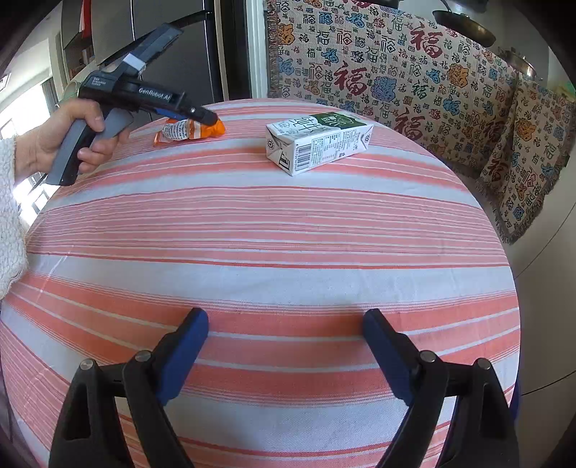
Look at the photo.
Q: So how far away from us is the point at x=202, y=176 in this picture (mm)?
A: 200
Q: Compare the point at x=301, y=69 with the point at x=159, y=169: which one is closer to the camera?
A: point at x=159, y=169
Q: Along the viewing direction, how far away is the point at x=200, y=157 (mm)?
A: 225
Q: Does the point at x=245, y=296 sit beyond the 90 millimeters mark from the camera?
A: Yes.
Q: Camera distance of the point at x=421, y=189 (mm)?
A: 198
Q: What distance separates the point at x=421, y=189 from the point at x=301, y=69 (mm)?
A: 705
